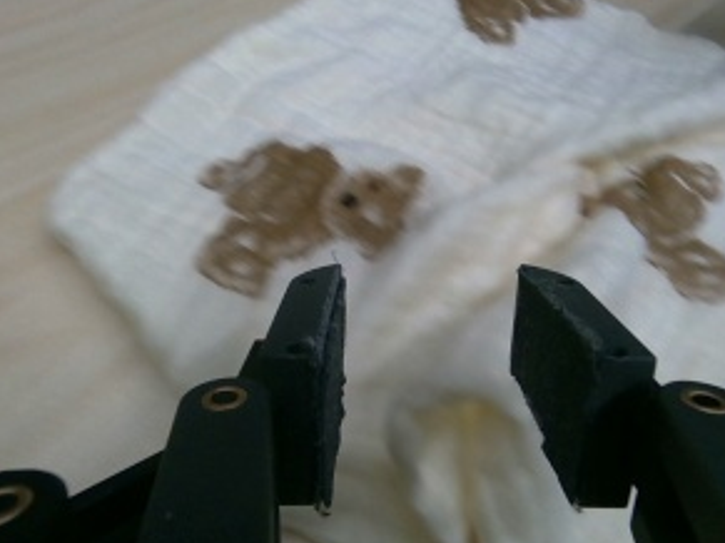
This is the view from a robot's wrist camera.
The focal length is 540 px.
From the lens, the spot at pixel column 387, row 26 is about 0.24 metres away.
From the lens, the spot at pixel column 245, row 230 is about 0.18 metres away.
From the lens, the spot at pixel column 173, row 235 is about 0.17 metres away.
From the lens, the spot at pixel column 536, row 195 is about 0.20 metres away.
